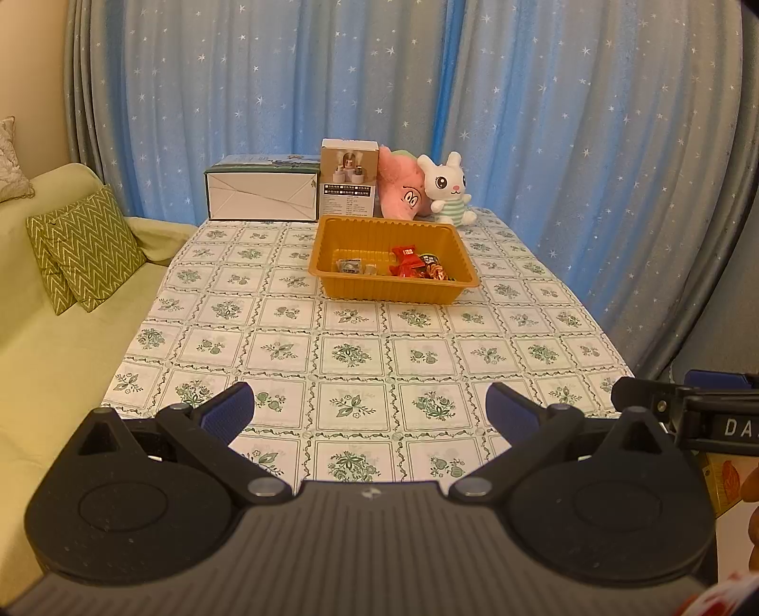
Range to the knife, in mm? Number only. Not in view.
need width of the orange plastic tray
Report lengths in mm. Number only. 275
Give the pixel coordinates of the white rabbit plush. (448, 190)
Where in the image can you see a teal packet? Not found.
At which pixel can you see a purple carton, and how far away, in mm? Not in view.
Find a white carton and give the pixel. (261, 197)
